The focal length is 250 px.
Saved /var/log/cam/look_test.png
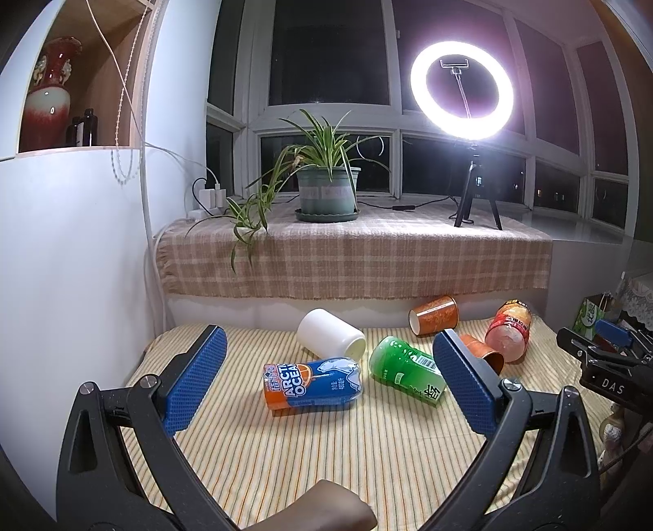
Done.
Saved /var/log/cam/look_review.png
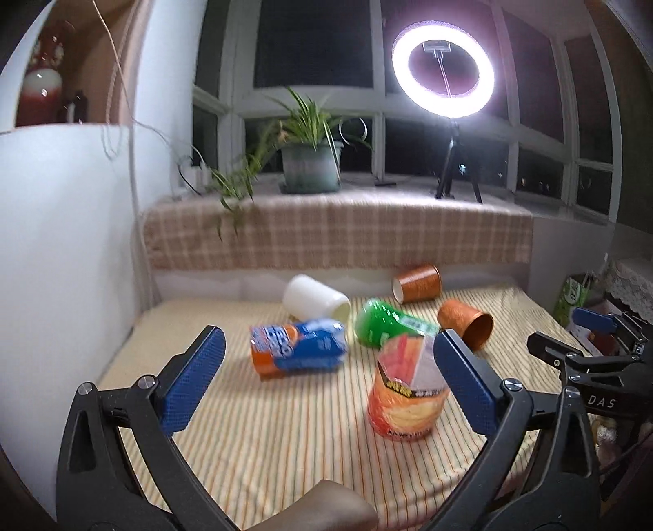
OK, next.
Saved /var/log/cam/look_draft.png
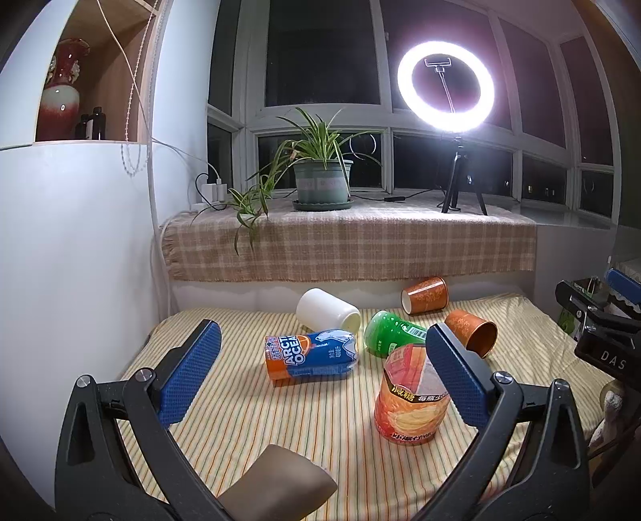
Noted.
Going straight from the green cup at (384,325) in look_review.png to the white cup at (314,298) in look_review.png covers 0.112 meters.
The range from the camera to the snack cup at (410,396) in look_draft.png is 0.180 meters.
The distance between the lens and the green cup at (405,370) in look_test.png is 0.304 meters.
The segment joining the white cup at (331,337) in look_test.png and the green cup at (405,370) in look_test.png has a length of 0.120 meters.
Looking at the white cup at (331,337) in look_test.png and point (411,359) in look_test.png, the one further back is the white cup at (331,337) in look_test.png.
